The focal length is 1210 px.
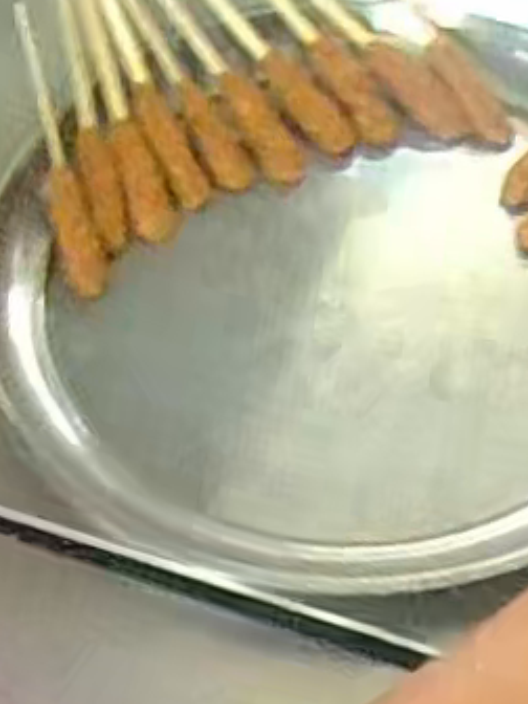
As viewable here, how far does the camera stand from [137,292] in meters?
0.735

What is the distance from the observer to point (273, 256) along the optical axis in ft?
2.501

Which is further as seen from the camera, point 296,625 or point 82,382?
point 82,382

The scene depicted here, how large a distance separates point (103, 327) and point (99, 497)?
0.408 ft

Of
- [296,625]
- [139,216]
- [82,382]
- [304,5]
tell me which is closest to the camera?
[296,625]

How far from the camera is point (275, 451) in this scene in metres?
0.670

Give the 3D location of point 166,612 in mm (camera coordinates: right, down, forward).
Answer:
(-51, 138, 628)

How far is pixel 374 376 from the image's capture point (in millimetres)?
706

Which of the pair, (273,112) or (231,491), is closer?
(231,491)

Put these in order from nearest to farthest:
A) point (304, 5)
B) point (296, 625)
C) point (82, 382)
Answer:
point (296, 625), point (82, 382), point (304, 5)

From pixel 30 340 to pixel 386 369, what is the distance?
206 millimetres

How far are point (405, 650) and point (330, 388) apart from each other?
0.546 ft

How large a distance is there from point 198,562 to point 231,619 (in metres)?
0.037

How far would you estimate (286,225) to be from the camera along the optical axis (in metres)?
0.779

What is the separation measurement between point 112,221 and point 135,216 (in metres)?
0.015

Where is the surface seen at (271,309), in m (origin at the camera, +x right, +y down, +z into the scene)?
(0.004, -0.026, 0.736)

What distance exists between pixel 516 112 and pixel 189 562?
0.389m

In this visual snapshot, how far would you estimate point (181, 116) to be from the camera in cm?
81.3

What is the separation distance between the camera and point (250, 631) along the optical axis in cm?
61.5

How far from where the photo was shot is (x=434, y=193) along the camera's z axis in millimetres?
788

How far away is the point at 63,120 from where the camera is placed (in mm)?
789

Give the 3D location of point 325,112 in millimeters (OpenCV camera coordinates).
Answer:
(40, -158, 818)

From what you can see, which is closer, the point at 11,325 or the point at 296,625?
the point at 296,625
